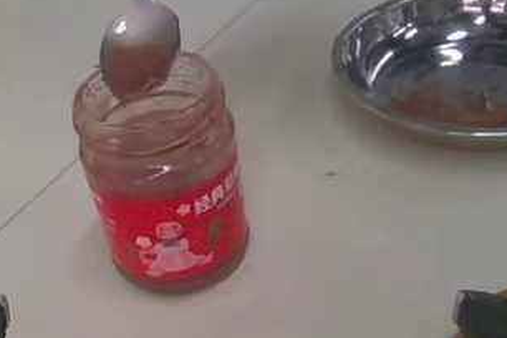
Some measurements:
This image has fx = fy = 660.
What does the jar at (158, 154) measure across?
0.054 meters

